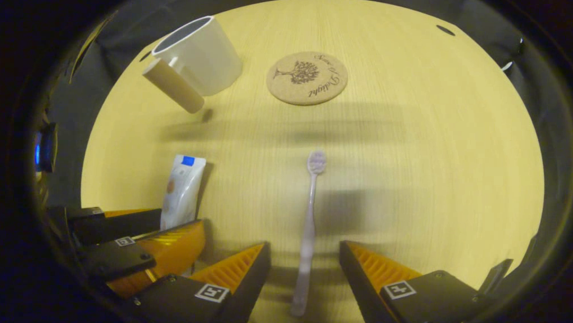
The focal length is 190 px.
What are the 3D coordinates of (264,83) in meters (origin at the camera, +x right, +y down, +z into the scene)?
(-0.027, -0.101, 0.188)

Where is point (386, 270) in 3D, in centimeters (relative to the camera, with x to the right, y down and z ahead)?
(6.1, 7.8, 8.1)

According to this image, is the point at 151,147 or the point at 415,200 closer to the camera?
the point at 415,200

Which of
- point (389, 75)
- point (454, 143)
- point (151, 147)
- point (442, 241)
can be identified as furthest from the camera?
point (151, 147)

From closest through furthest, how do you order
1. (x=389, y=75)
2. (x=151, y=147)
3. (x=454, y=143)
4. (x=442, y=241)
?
1. (x=442, y=241)
2. (x=454, y=143)
3. (x=389, y=75)
4. (x=151, y=147)

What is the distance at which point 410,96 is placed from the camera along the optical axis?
0.15m

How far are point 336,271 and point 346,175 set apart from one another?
0.312 feet

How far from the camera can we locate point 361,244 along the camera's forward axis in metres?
0.13

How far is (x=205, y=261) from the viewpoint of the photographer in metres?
0.15

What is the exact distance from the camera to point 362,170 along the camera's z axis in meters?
0.14

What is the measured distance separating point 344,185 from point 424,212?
3.23 inches

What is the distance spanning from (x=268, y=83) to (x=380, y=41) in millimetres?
184

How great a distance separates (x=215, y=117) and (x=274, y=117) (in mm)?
71

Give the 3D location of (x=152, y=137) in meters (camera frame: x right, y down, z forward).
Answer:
(-0.195, -0.040, 0.208)

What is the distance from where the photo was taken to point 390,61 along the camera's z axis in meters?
0.17

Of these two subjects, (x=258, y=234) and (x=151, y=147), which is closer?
(x=258, y=234)

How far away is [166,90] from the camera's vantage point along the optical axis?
0.387 ft

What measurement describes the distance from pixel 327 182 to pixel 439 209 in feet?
0.37

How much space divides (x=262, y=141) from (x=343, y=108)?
3.36 inches

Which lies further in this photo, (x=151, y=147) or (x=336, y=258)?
(x=151, y=147)

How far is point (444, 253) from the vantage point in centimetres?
10.3

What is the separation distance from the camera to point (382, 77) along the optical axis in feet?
0.54

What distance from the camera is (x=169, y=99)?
0.728 ft
